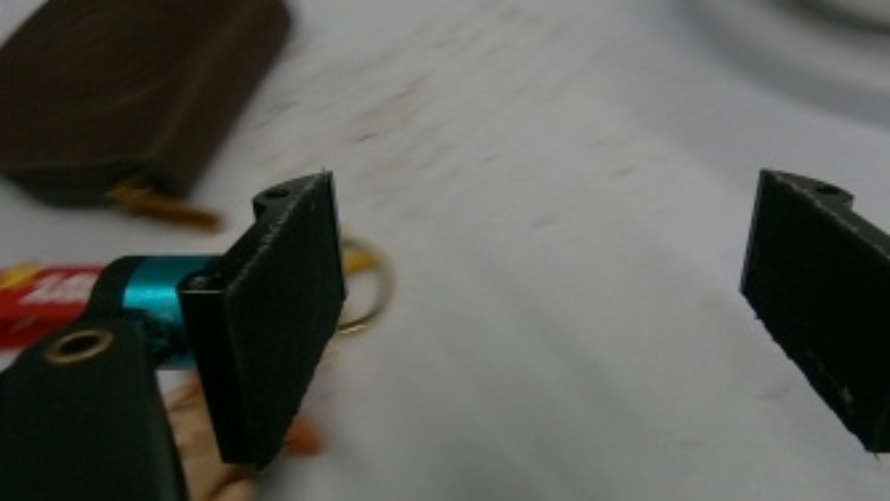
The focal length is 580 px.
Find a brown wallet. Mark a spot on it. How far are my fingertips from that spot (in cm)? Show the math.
Where the fingertips would meet: pixel (543, 273), depth ≈ 11.2 cm
Brown wallet: pixel (99, 105), depth ≈ 18.6 cm
Forward = object depth − fingertip depth = 18.6 − 11.2 = 7.4 cm
Right of the fingertips ≈ -13.7 cm
Down from the fingertips ≈ -5.0 cm
Total distance = √(forward² + right² + down²) = √(7.4² + (-13.7)² + (-5.0)²) = 16.4 cm
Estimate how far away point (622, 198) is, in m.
0.186
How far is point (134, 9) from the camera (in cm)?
21.0
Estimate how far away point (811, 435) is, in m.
0.143
